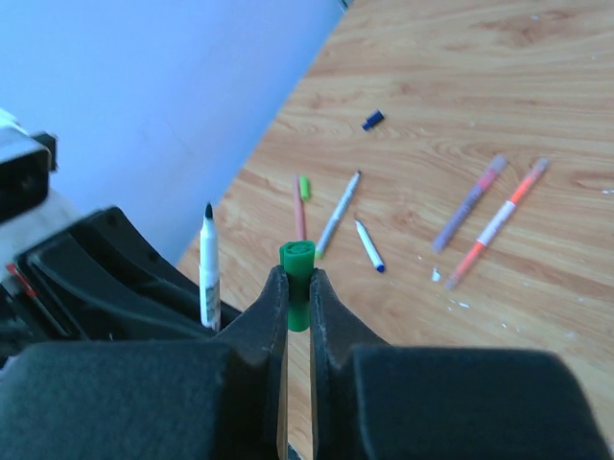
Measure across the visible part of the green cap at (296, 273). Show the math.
Physical size: about 3.5 cm
Endpoints: (296, 241), (296, 331)
Size in pixels = 331 - 241 = 90 px
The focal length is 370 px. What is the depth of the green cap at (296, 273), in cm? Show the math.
Distance from the camera = focal length * physical size / size in pixels = 370 * 3.5 / 90 = 14.4 cm
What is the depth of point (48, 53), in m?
0.565
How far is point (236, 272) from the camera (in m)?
0.585
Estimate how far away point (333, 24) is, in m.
0.839
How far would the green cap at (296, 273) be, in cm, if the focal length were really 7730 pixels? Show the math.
Distance from the camera = focal length * physical size / size in pixels = 7730 * 3.5 / 90 = 300.6 cm
